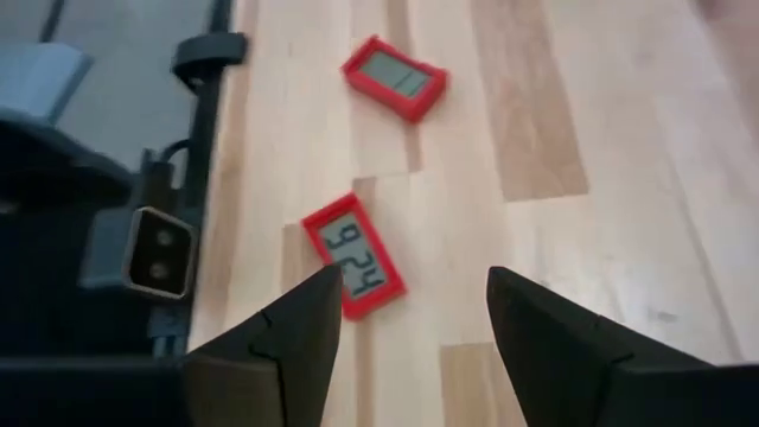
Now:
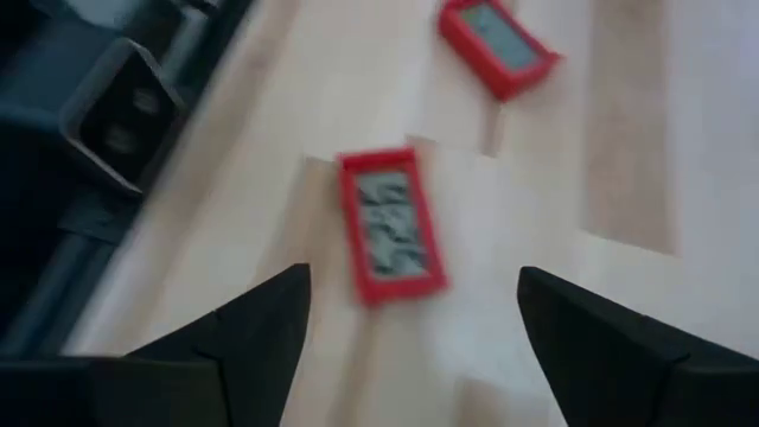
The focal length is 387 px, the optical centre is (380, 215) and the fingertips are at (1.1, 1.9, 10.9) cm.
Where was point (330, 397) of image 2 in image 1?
[352, 391]
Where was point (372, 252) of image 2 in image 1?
[347, 280]
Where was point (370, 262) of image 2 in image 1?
[347, 289]
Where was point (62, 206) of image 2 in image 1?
[145, 323]
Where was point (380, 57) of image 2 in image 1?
[314, 126]
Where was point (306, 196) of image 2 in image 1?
[294, 255]
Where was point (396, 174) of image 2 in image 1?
[348, 217]
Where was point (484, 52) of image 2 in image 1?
[386, 91]
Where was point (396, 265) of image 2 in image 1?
[366, 284]
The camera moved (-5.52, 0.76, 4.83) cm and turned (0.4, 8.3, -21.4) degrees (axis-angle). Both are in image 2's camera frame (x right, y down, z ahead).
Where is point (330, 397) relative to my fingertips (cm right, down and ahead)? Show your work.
In image 1: (352, 391)
Lens distortion: small
Without the rotation = (352, 391) rotated by (-0.4, -8.3, 21.4) degrees = (230, 366)
Parallax in x = 230 − 330 = -100 px
Pixels from centre = 230 − 380 = -150 px
Depth = (focal length × move right − pixels from centre × move ahead) / parallax = (387 × (-5.52) − (-150) × 4.83) / (-100) = (-2136.24 − (-724.5)) / (-100) = -1411.74 / (-100) = 14.1 cm
Right of the camera = (x − centre x) × depth / focal length = (330 − 380) × 14.1 / 387 = -1.8 cm
Down from the camera = (y − centre y) × depth / focal length = (397 − 215) × 14.1 / 387 = 6.6 cm
Offset = (right, down, depth) − fingertips = (-1.8, 6.6, 14.1) − (1.1, 1.9, 10.9) = (-2.9, 4.7, 3.2) cm
Between the fingers? no
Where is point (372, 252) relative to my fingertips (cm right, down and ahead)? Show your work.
In image 1: (347, 280)
Lens distortion: small
Without the rotation = (347, 280) rotated by (-0.4, -8.3, 21.4) degrees = (268, 257)
Parallax in x = 268 − 372 = -104 px
Pixels from centre = 268 − 380 = -112 px
Depth = (focal length × move right − pixels from centre × move ahead) / parallax = (387 × (-5.52) − (-112) × 4.83) / (-104) = (-2136.24 − (-540.96)) / (-104) = -1595.28 / (-104) = 15.3 cm
Right of the camera = (x − centre x) × depth / focal length = (372 − 380) × 15.3 / 387 = -0.3 cm
Down from the camera = (y − centre y) × depth / focal length = (252 − 215) × 15.3 / 387 = 1.5 cm
Offset = (right, down, depth) − fingertips = (-0.3, 1.5, 15.3) − (1.1, 1.9, 10.9) = (-1.4, -0.4, 4.4) cm
Between the fingers? no
